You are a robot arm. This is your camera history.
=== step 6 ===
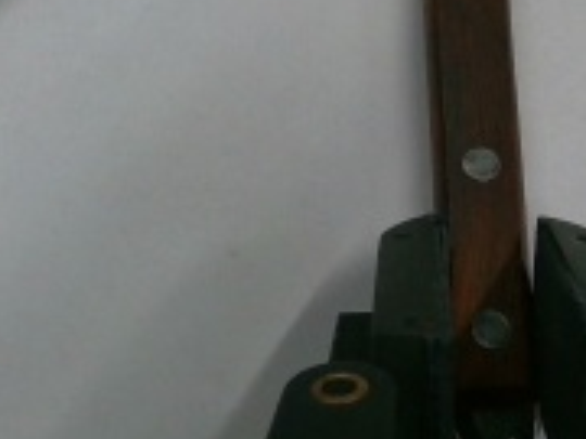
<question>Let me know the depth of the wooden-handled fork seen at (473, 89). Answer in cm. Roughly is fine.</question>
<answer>10</answer>
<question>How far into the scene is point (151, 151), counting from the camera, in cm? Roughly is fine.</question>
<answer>13</answer>
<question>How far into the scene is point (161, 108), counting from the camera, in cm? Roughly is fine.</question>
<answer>13</answer>
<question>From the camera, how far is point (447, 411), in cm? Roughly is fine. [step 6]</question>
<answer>7</answer>
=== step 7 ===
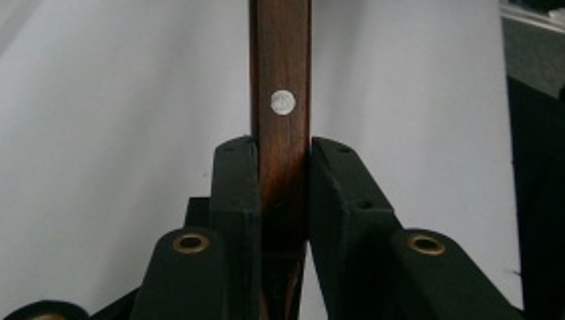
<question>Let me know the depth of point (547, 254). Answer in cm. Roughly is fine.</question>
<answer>27</answer>
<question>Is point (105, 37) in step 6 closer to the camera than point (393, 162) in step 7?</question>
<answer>yes</answer>
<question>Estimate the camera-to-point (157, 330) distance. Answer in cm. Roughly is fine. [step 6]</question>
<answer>12</answer>
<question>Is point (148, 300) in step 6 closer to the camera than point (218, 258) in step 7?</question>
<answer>no</answer>
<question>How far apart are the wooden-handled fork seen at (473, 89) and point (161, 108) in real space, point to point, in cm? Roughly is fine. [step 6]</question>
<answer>6</answer>
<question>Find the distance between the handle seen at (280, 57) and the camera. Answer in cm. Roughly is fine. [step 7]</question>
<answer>9</answer>
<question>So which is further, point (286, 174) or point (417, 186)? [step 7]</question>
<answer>point (417, 186)</answer>
